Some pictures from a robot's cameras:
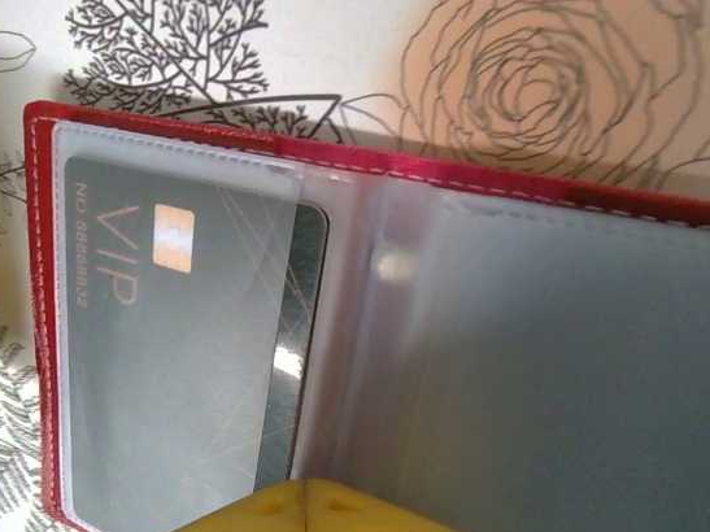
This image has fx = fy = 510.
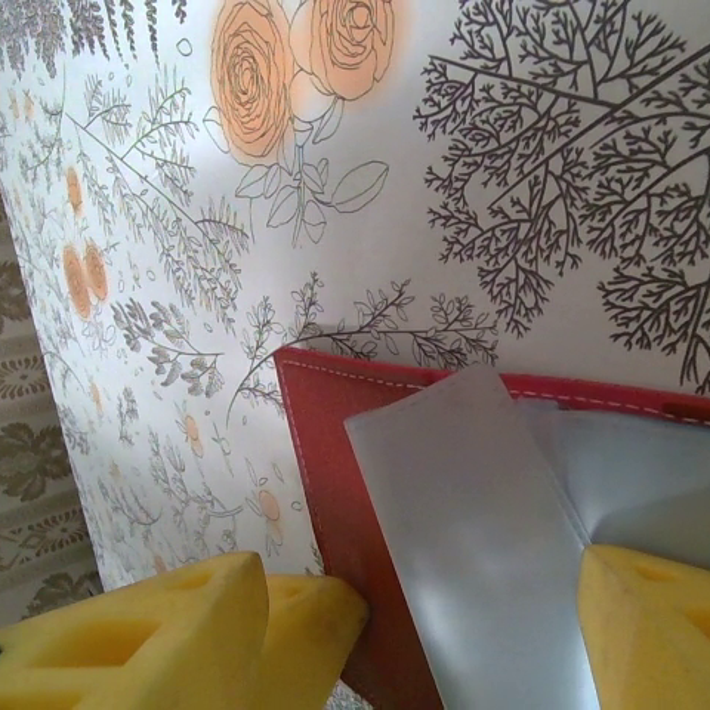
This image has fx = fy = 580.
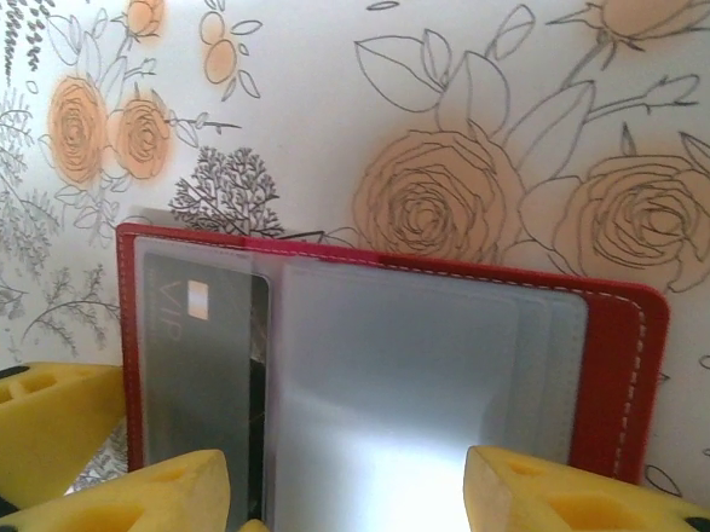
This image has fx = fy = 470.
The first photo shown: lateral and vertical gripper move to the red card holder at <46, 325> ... Left 6.1 centimeters / up 1.8 centimeters
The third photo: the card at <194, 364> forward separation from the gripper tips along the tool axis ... 5.4 centimeters
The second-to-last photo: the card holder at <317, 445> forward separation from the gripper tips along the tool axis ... 6.1 centimeters
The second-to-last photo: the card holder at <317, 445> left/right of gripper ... Left
